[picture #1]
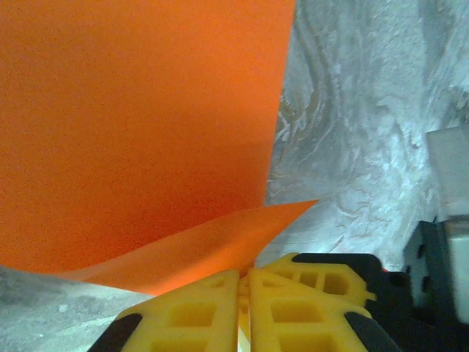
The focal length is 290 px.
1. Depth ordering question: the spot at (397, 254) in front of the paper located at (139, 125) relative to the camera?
no
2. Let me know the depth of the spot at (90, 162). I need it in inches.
I'd say 2.9 inches.
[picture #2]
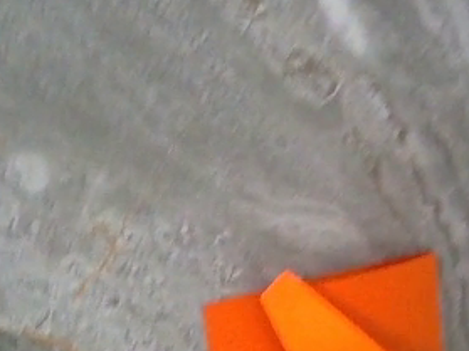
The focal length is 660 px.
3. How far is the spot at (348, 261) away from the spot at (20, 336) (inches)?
Just about 4.3 inches.
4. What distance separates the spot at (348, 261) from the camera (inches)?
Estimated at 8.7 inches.
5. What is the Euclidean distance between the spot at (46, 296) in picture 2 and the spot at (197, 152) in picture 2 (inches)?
~2.3 inches
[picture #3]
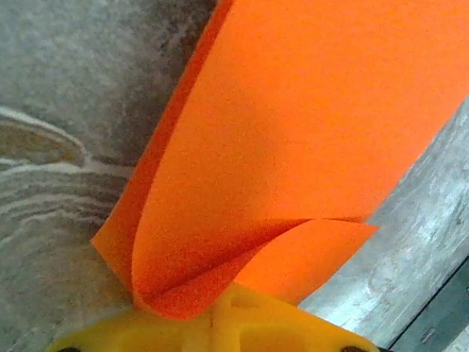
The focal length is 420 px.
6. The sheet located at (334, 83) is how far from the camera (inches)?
That's 3.0 inches.
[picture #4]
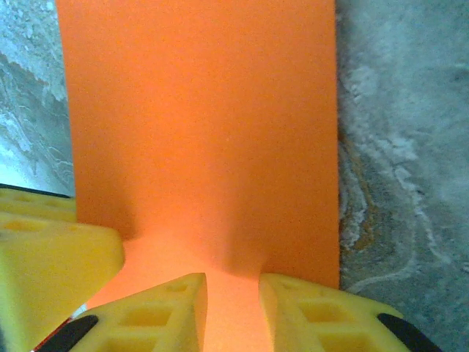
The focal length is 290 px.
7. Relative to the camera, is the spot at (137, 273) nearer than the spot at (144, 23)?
no
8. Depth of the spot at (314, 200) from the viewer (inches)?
Roughly 2.7 inches from the viewpoint.
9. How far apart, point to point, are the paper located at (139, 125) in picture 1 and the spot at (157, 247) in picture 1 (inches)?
My estimate is 1.7 inches.
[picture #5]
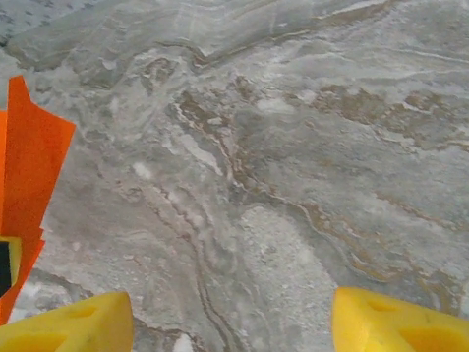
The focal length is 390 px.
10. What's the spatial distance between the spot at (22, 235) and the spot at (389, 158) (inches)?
Best guess: 11.6 inches.
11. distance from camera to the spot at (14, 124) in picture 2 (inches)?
I'd estimate 6.7 inches.
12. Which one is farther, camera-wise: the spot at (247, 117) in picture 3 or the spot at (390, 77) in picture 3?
The spot at (390, 77) in picture 3 is more distant.
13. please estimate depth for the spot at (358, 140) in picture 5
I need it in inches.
Roughly 11.7 inches from the viewpoint.
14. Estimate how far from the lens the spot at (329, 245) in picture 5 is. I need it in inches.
Approximately 11.2 inches.
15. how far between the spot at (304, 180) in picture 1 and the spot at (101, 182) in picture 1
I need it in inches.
Around 4.1 inches, point to point.
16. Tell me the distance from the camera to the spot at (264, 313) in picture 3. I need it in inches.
Approximately 3.0 inches.
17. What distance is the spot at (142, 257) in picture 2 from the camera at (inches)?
Somewhere near 7.3 inches.
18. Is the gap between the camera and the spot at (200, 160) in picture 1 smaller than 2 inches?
no
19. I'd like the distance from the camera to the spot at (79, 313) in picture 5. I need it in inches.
Roughly 3.1 inches.
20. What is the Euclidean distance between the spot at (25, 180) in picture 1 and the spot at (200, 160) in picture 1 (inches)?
Somewhere around 1.9 inches.
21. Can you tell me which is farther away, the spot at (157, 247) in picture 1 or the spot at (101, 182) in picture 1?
The spot at (157, 247) in picture 1 is further.
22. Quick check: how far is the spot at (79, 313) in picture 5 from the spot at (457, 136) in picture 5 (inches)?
roughly 10.5 inches
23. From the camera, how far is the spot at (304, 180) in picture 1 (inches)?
I'd say 6.0 inches.
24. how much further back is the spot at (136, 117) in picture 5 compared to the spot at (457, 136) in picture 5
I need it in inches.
Depth difference is 6.8 inches.
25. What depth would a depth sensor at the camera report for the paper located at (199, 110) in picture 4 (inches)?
It's roughly 3.1 inches from the lens.
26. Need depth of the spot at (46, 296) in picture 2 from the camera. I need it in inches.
The depth is 6.7 inches.
